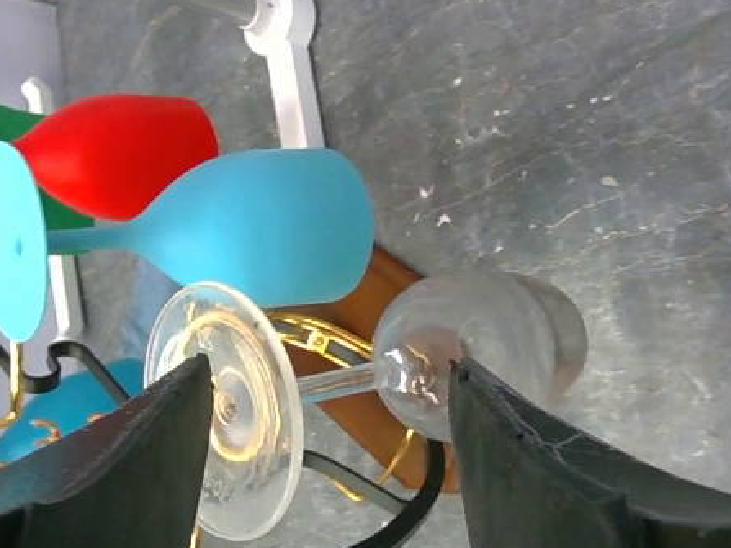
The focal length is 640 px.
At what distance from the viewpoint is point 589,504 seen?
0.229 feet

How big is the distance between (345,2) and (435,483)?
358 mm

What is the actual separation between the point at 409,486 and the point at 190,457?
0.351 m

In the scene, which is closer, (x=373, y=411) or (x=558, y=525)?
(x=558, y=525)

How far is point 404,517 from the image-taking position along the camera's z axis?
27.9cm

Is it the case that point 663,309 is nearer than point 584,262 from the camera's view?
Yes

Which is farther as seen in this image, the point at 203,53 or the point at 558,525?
the point at 203,53

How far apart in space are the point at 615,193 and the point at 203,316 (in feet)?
0.853

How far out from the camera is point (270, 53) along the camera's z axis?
506 mm

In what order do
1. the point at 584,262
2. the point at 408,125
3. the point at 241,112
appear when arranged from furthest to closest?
the point at 241,112 > the point at 408,125 > the point at 584,262

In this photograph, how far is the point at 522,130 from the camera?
1.290 feet

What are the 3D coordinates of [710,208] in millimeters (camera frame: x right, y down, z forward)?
(172, -32, 326)

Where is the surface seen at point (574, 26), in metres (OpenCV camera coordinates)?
(0.117, -0.138, 0.370)

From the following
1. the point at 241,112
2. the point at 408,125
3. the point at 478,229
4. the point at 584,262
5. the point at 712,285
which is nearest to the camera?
the point at 712,285

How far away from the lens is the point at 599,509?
0.067 m

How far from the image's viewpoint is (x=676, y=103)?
336mm

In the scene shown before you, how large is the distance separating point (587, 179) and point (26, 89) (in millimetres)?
788

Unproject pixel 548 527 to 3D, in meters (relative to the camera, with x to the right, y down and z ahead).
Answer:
(0.024, 0.033, 0.081)

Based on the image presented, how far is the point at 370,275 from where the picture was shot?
45.9 centimetres

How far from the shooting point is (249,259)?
0.283 m

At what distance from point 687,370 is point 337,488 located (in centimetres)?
28.4

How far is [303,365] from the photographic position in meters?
0.507

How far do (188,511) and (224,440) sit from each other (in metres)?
0.054
